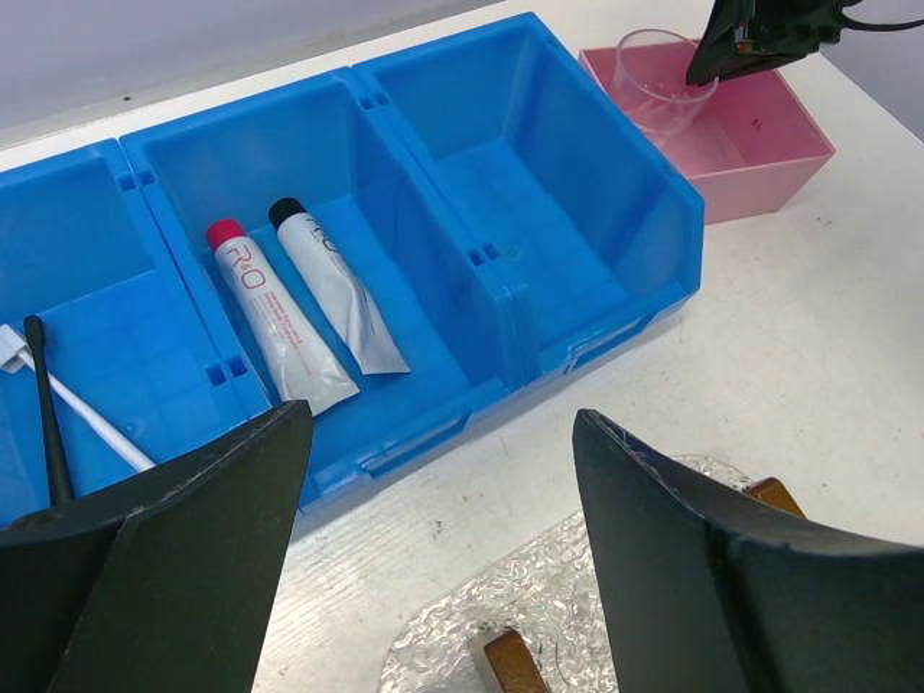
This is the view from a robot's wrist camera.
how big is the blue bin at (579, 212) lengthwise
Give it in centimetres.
24.5 cm

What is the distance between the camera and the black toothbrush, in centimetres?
33.8 cm

